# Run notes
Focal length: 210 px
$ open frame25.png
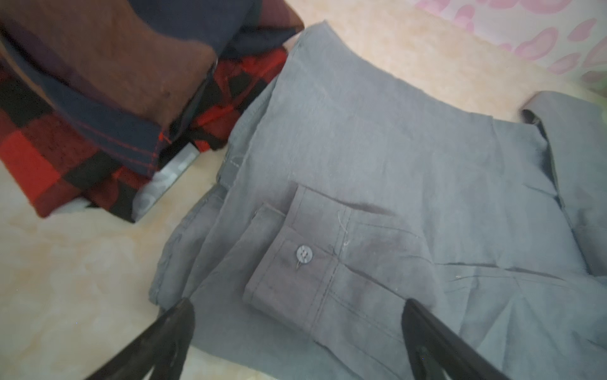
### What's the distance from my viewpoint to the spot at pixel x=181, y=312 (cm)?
8.6

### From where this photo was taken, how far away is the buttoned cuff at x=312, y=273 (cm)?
16.4

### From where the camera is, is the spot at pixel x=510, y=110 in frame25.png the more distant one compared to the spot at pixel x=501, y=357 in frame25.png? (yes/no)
yes

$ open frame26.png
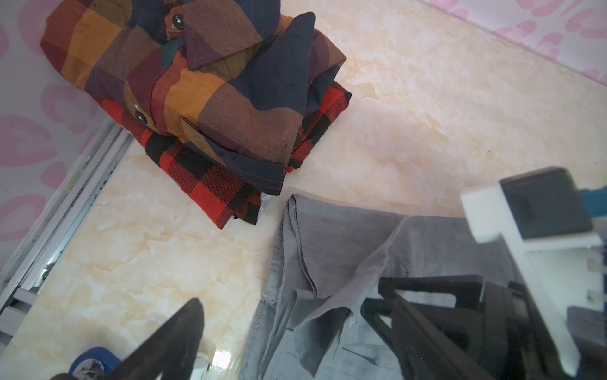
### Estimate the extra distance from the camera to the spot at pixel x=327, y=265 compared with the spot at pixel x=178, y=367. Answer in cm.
16.5

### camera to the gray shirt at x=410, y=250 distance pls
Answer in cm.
25.8

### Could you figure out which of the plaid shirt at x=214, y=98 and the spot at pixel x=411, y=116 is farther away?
spot at pixel x=411, y=116

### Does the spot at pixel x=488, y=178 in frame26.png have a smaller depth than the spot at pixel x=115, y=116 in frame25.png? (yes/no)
no

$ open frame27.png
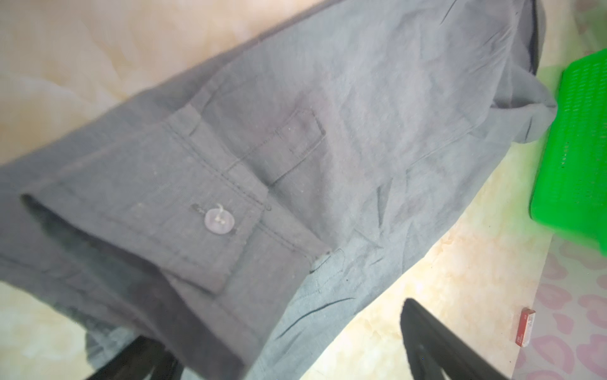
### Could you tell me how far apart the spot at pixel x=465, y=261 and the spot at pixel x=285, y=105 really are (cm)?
35.5

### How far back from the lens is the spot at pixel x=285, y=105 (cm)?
15.0

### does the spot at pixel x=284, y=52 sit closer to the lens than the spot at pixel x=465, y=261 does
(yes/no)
yes

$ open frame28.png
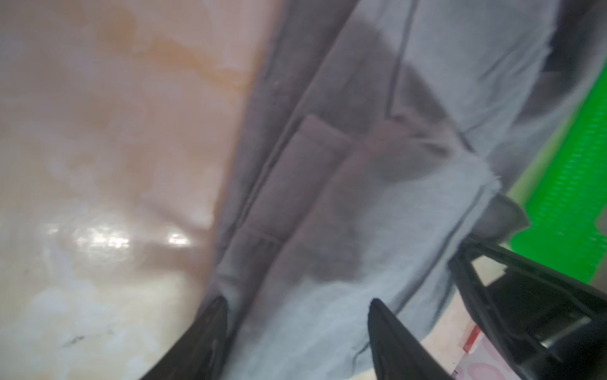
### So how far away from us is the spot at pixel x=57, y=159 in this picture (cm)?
7.1

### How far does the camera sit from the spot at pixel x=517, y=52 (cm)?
9.4

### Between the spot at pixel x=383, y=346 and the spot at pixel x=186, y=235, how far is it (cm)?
9.3

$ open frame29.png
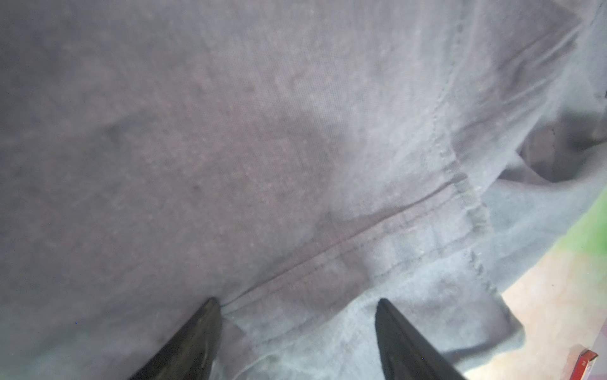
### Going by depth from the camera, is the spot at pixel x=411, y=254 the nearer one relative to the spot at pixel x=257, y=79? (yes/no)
no

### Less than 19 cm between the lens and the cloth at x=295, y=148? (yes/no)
yes

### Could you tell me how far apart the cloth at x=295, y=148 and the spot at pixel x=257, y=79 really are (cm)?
2.8

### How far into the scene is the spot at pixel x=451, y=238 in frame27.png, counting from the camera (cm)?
29.8

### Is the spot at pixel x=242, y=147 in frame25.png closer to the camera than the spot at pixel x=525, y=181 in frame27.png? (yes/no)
yes

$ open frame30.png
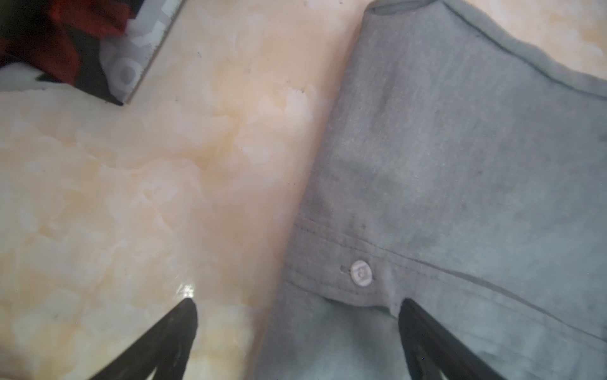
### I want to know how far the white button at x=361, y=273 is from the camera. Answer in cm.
10.6

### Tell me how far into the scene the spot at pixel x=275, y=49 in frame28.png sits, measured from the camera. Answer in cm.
8.7

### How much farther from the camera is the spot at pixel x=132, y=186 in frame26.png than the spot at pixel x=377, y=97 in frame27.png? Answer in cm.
7.4

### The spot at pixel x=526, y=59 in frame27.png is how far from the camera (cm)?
33.1

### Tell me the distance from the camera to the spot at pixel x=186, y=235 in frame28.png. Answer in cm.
9.9

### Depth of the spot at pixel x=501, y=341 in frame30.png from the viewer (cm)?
11.3

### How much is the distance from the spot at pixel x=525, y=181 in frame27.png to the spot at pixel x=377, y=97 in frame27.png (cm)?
42.5

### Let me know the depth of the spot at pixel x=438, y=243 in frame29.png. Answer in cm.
10.7

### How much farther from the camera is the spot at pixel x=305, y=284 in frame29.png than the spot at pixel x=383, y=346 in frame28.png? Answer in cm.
2.2

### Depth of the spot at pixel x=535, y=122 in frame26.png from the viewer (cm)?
35.7

